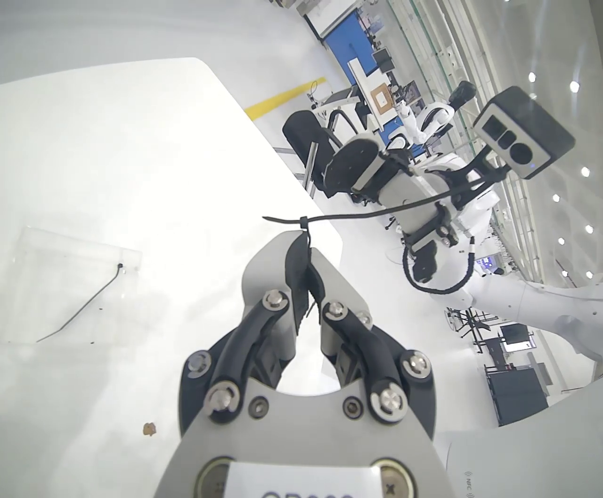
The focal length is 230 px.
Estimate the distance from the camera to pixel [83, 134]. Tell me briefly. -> 0.25 metres.
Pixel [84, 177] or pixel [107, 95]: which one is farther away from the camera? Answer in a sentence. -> Pixel [107, 95] is the farther one.
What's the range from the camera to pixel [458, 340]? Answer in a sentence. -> It's 3.99 metres away.
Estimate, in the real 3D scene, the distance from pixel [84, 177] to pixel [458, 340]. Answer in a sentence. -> They're about 5.11 metres apart.
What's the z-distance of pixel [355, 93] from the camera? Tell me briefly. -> 2.01 metres, roughly.
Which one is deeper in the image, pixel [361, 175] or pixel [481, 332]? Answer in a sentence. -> I'd go with pixel [481, 332].
